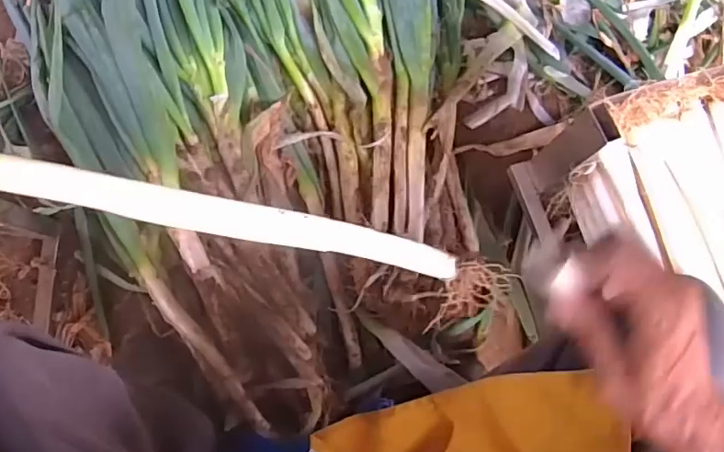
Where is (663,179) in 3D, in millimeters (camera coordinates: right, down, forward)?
(333, -57, 554)

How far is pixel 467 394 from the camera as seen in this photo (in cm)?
50.4

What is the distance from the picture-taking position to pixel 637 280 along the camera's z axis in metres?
0.268

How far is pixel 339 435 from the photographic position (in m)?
0.489

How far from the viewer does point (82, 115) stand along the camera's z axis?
67.8 cm

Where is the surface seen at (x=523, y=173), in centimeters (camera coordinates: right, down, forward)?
(19.5, -6.4, 65.7)

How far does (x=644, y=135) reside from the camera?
56.4cm

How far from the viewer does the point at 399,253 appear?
36.6 cm

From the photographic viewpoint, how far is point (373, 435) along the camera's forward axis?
0.515 meters

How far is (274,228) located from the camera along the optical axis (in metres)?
0.317

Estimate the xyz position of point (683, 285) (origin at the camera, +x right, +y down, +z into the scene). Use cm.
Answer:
(17.4, 2.6, 26.7)

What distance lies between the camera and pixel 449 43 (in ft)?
2.717
